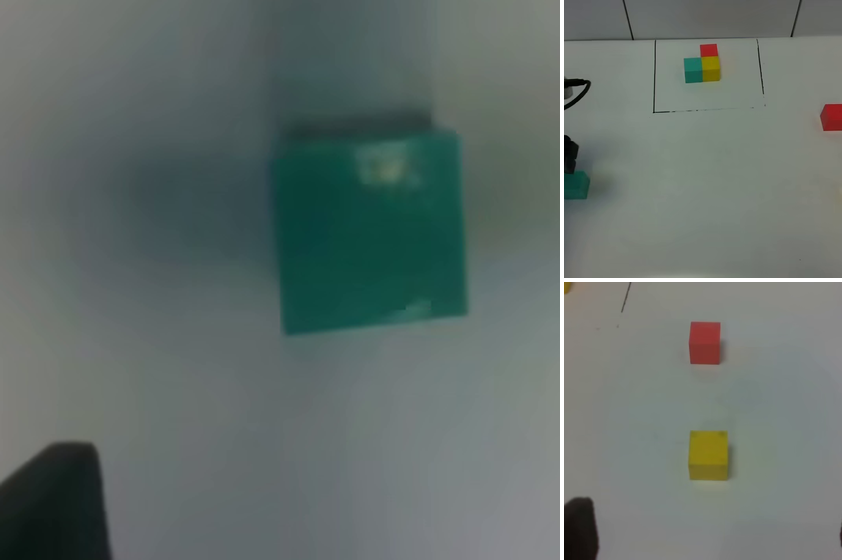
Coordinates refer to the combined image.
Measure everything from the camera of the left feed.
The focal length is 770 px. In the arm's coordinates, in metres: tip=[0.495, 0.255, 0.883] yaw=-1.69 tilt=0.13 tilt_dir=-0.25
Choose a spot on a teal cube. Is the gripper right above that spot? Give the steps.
Teal cube: pixel (368, 230)
Spot straight below the gripper: (398, 304)
Gap right in the picture ≈ -0.006 m
Gap up in the picture ≈ 0.020 m
Picture right, in the arm's axes = (cos(yaw), sin(yaw)) = (cos(-1.69), sin(-1.69)) = (-0.119, -0.993)
Picture up, in the arm's axes = (-sin(yaw), cos(yaw)) = (0.993, -0.119)
Move = gap right × picture right + gap up × picture up = -0.006 × (-0.119, -0.993) + 0.020 × (0.993, -0.119) = (0.021, 0.004) m
New position = tip + move = (0.495, 0.255) + (0.021, 0.004) = (0.516, 0.259) m
Length of the move = √(0.021² + 0.004²) = 0.021 m
Lined up (within 0.02 m)? 0.021 ≥ 0.02, so no
